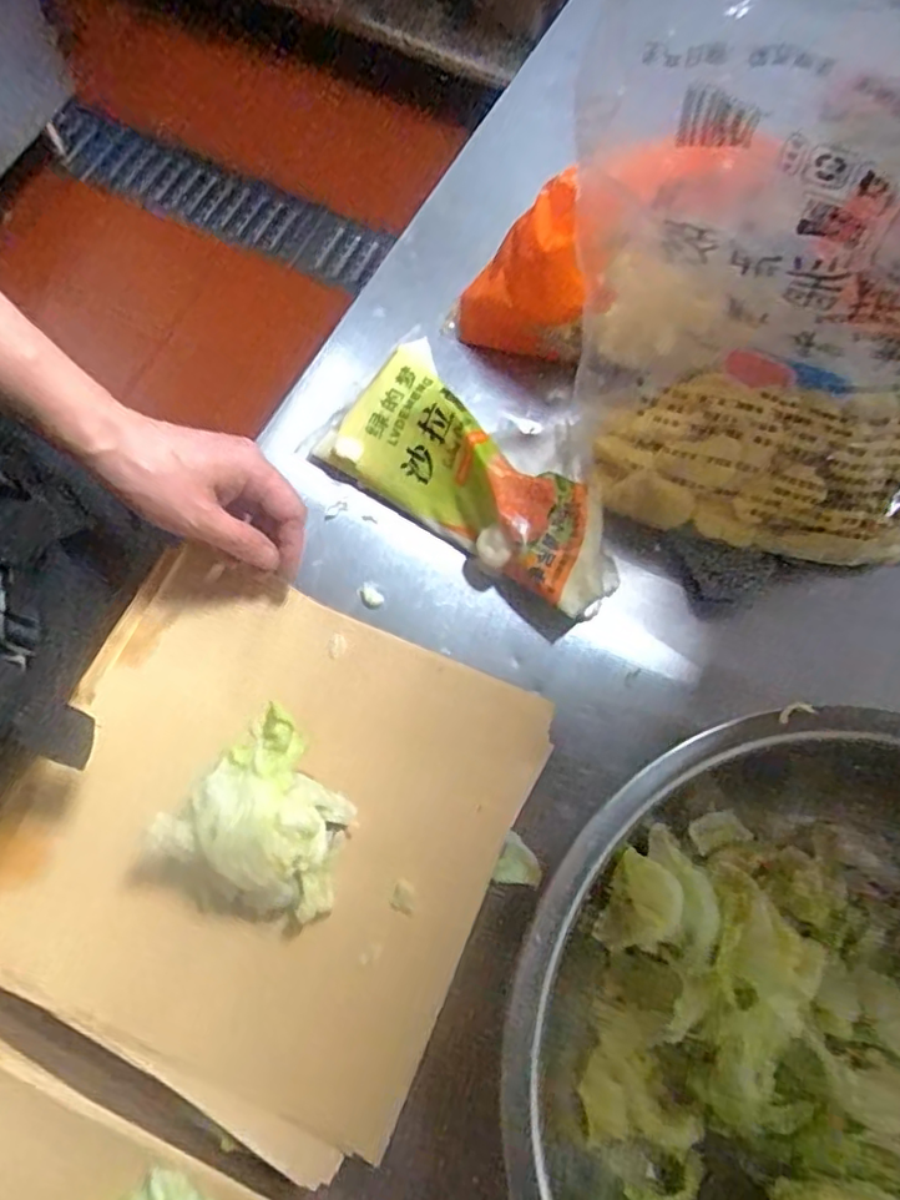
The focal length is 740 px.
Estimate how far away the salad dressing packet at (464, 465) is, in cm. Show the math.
Edge pixels: (360, 393), (609, 596)
Real size ≈ 24.6 cm
Size in the image = √((609 - 360)² + (596 - 393)²) = 321 px
Depth = focal length × real size / size in the image = 740 × 24.6 / 321 = 56.7 cm
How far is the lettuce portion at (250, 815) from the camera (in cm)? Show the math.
Edge pixels: (145, 865), (291, 719)
Real size ≈ 12.9 cm
Size in the image = √((291 - 145)² + (865 - 719)²) = 206 px
Depth = focal length × real size / size in the image = 740 × 12.9 / 206 = 46.3 cm
